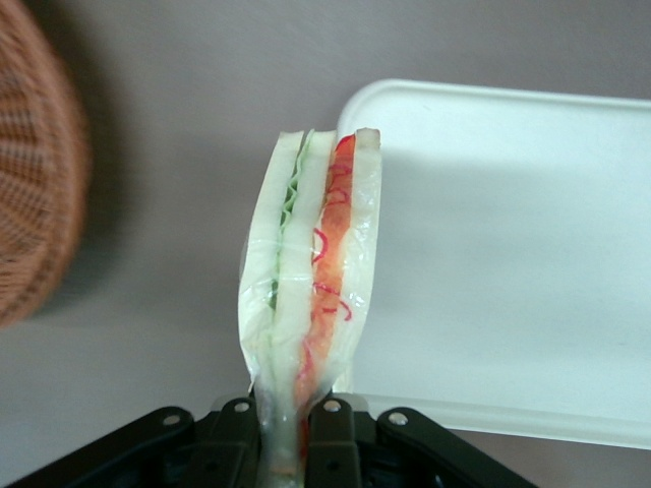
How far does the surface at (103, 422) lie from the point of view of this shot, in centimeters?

Estimated at 37.0 centimeters.

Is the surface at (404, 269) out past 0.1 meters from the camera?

yes

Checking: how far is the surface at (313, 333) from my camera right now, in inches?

That's 5.0 inches.

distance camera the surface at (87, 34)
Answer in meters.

Somewhere near 0.247 meters.

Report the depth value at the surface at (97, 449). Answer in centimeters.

It's about 9.7 centimeters away.

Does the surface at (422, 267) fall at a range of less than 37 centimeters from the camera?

yes

